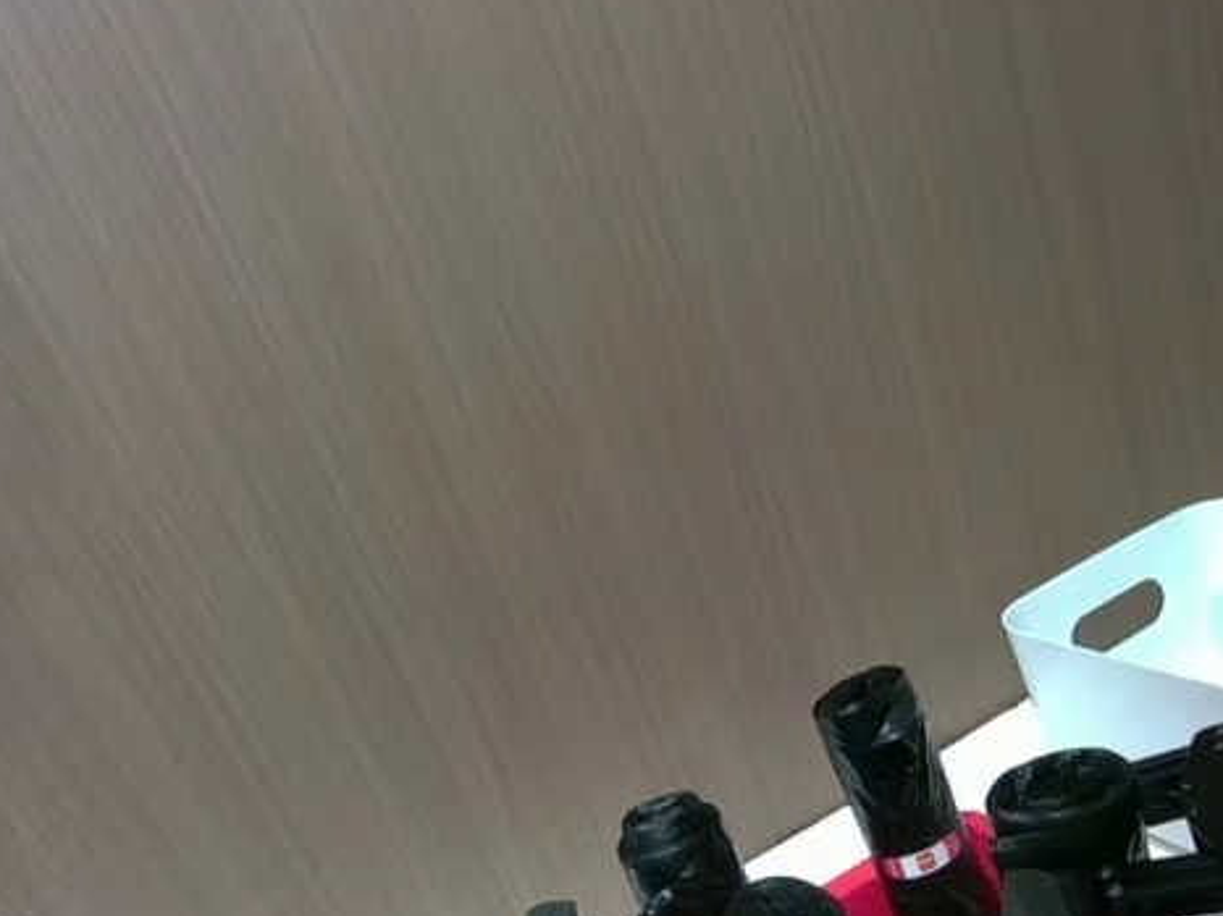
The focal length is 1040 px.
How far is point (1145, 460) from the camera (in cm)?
71.6
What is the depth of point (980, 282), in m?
0.637
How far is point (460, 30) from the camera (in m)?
0.489
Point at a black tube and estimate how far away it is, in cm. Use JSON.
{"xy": [946, 909], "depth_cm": 42.5}
